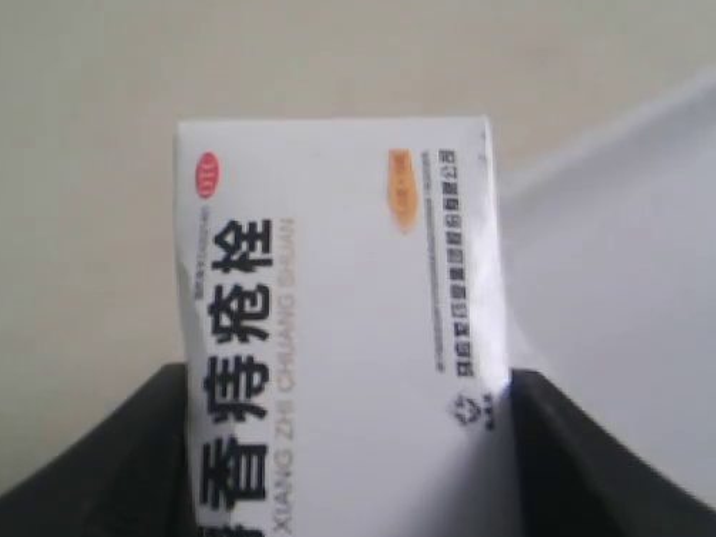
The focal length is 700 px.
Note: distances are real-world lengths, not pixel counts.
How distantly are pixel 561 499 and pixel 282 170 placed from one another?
61 mm

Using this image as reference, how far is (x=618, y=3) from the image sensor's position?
263 millimetres

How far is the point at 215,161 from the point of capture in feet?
0.362

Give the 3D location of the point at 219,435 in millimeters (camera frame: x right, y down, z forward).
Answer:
(-19, 23, 100)

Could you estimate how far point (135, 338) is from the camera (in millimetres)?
222

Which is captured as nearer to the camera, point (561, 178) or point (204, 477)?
point (204, 477)

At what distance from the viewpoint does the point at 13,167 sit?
0.250 metres

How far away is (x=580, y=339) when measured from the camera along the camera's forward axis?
212 mm

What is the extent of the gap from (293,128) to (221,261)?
25 mm

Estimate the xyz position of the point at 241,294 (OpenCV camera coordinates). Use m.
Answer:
(-0.017, 0.004, 0.104)

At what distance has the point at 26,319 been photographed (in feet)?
0.743

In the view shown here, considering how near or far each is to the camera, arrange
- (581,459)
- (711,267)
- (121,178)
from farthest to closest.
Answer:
(121,178) → (711,267) → (581,459)

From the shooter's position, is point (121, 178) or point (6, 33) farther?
point (6, 33)

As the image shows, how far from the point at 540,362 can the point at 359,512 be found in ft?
0.401

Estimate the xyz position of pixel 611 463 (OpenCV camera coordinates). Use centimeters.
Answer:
(3.0, 2.3, 8.4)

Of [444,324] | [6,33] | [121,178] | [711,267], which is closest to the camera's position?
[444,324]

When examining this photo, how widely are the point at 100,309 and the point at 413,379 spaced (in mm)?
153

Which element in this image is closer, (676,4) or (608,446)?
(608,446)

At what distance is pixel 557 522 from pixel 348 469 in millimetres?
28

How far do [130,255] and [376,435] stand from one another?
163 mm

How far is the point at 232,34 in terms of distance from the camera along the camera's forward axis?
269 mm

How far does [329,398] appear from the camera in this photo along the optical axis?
101mm

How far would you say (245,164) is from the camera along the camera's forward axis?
0.361 feet
